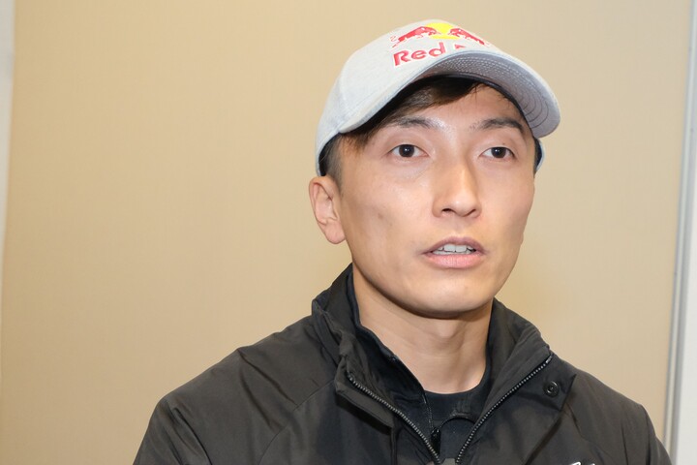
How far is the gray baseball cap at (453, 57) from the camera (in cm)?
100.0
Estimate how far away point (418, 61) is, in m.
0.931
